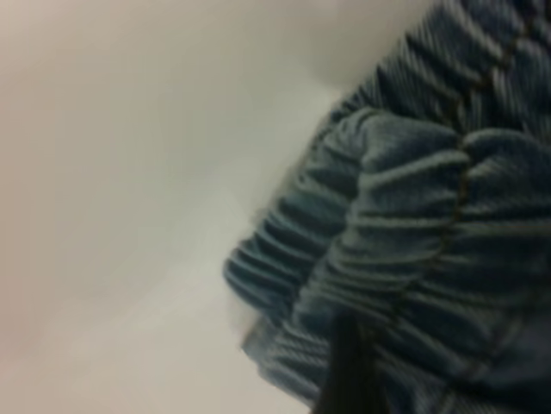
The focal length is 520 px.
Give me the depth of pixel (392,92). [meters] About 0.139 m
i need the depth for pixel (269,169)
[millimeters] About 149 mm
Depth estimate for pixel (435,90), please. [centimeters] About 13.8 cm
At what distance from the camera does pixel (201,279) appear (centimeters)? About 16.1 cm
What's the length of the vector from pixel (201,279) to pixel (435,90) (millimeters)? About 86 mm
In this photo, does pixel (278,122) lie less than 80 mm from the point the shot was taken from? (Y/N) N
